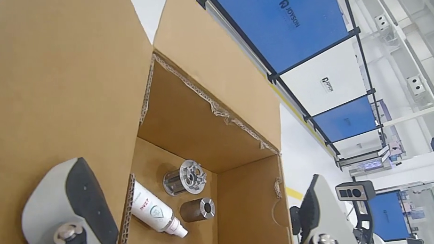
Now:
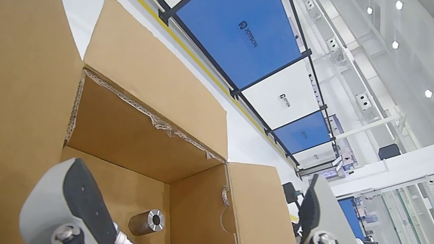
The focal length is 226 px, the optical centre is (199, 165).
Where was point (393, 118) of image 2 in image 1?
out of view
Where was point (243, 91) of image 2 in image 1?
[281, 75]
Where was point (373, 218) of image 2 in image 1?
[420, 214]
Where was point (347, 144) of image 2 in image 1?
[395, 132]
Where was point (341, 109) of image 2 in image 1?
[390, 94]
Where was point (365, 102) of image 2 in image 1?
[418, 86]
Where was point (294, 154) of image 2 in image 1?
[335, 143]
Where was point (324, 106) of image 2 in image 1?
[371, 90]
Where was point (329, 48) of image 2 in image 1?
[378, 26]
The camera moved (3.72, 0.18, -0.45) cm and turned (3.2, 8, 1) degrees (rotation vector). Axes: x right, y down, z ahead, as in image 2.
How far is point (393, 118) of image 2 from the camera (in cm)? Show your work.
Match in image 1: out of view, so can't triangulate
Depth ≈ 525.6 cm
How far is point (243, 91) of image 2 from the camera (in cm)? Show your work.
Match in image 1: (281, 75)
Lens distortion: small
Corrected for the turn = (281, 75) rotated by (-3.2, -8, -1) degrees = (244, 91)
Shift in x = 244 − 243 = 1 px, too small to triangulate
Depth ≈ 331.3 cm
